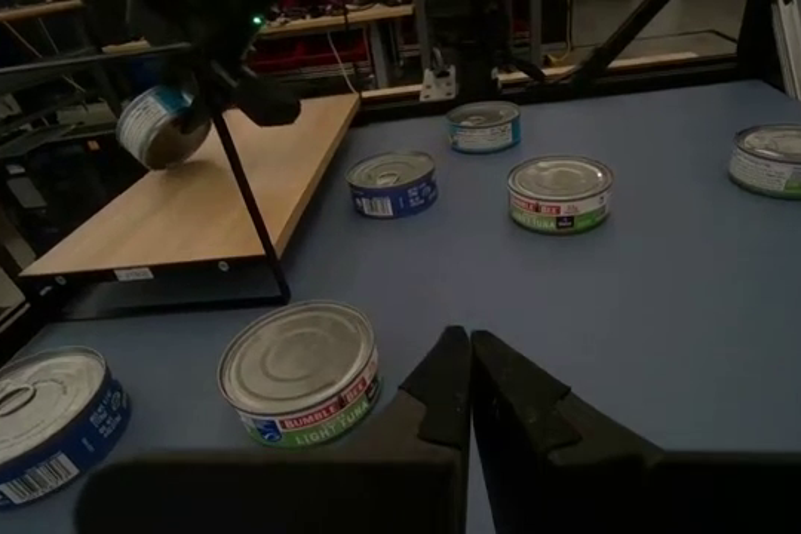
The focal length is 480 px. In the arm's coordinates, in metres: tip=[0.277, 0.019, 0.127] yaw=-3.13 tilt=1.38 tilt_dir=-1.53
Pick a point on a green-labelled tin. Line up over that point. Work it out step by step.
Green-labelled tin: at (300, 374)
Where the gripper would land: below the picture
Error right in the picture ≈ -0.091 m
Error up in the picture ≈ 0.101 m
Picture right, in the arm's axes = (cos(yaw), sin(yaw)) = (cos(-3.13), sin(-3.13)) = (-1.000, -0.012)
Picture up, in the arm's axes = (-sin(yaw), cos(yaw)) = (0.012, -1.000)
Move = error right · picture right + error up · picture up = -0.091 · (-1.000, -0.012) + 0.101 · (0.012, -1.000) = (0.092, -0.100) m
New position = tip + move = (0.277, 0.019) + (0.092, -0.100) = (0.369, -0.081) m
Distance to move = √(0.092² + (-0.100)²) = 0.136 m
Lined up before moving (within 0.02 m)? 0.136 ≥ 0.02, so no
